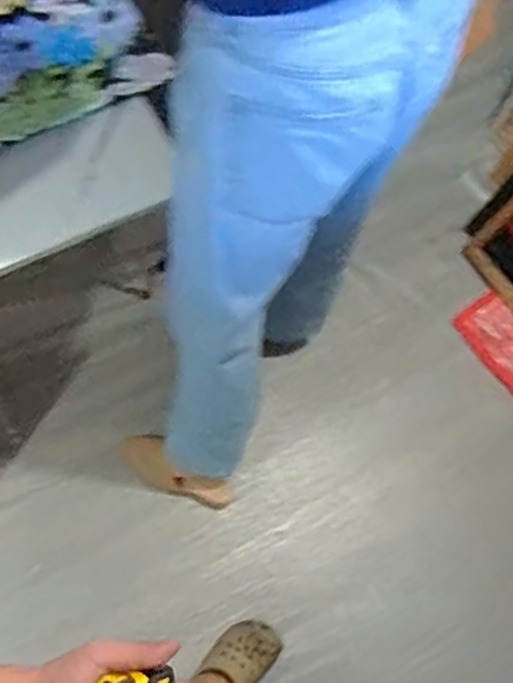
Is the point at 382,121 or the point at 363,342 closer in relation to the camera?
the point at 382,121

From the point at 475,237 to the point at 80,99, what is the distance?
3.360 ft

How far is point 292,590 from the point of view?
1365 mm

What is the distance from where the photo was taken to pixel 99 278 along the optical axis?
1532 millimetres

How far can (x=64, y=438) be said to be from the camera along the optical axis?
1418mm

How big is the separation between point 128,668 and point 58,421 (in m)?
1.025

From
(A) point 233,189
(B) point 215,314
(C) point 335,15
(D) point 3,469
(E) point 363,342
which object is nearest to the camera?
(C) point 335,15

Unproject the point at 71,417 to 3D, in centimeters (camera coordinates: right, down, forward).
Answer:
(-40.7, 17.0, 143.9)

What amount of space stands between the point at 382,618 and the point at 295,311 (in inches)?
25.46

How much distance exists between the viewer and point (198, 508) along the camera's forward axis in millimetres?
1403

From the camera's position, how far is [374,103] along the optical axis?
0.746 meters

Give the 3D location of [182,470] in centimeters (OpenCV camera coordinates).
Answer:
(-15.8, 27.4, 139.8)

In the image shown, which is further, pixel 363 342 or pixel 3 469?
pixel 363 342

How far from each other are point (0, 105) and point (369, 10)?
1.746 feet

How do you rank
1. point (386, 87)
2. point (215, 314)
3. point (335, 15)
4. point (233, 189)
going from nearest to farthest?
1. point (335, 15)
2. point (386, 87)
3. point (233, 189)
4. point (215, 314)

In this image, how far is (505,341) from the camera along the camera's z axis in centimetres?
164.9

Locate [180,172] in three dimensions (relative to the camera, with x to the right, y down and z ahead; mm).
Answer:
(-102, -210, 899)

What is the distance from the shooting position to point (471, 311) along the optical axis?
169.7 centimetres

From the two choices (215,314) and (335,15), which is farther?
(215,314)

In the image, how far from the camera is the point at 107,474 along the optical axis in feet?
4.606

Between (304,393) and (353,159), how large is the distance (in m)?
0.807

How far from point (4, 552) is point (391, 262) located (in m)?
1.056

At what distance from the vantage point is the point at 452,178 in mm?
1731
